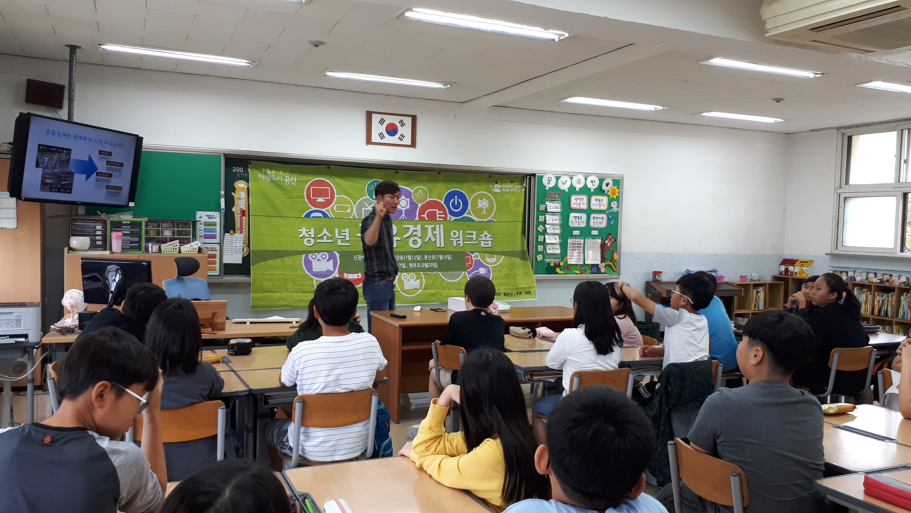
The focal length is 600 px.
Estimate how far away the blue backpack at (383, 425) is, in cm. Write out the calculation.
Endpoints: (379, 400), (379, 458)
Real size ≈ 26.9 cm
Size in the image = 458 - 400 = 58 px
Depth = focal length × real size / size in the image = 600 × 26.9 / 58 = 278.3 cm
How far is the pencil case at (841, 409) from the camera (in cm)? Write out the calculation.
Endpoints: (822, 410), (856, 406)
Real size ≈ 15.3 cm
Size in the image = √((856 - 822)² + (410 - 406)²) = 34 px
Depth = focal length × real size / size in the image = 600 × 15.3 / 34 = 270.0 cm
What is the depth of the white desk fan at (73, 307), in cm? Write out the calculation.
Endpoints: (73, 288), (73, 324)
Real size ≈ 24.9 cm
Size in the image = 324 - 288 = 36 px
Depth = focal length × real size / size in the image = 600 × 24.9 / 36 = 415.0 cm
